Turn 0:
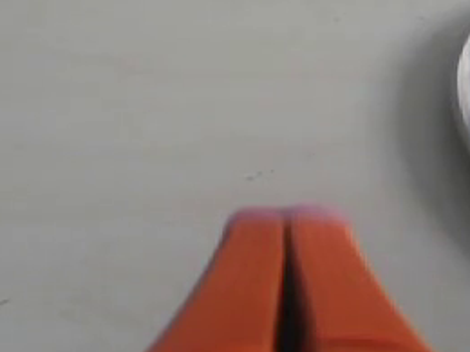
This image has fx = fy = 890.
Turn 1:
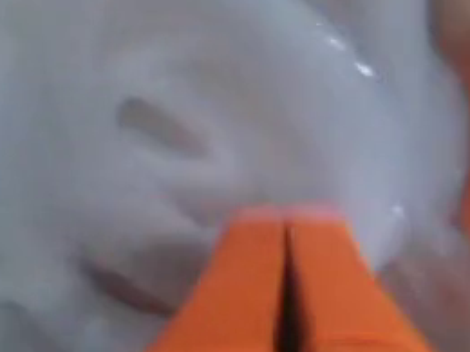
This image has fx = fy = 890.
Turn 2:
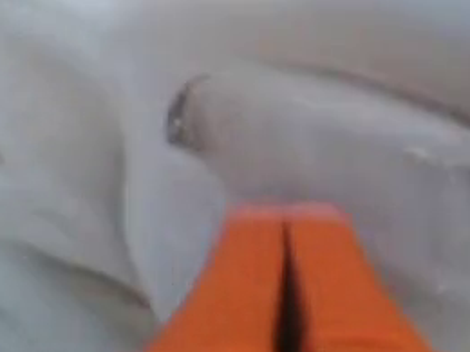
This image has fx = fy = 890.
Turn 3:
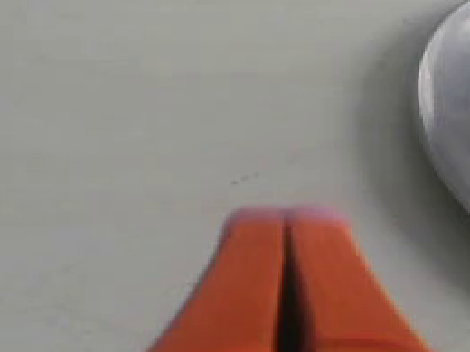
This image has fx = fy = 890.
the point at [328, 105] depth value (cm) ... 41.0
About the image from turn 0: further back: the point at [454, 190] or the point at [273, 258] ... point at [454, 190]
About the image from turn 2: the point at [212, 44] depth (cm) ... 11.3
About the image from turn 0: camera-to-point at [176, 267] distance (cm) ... 32.7
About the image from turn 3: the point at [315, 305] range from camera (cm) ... 9.5
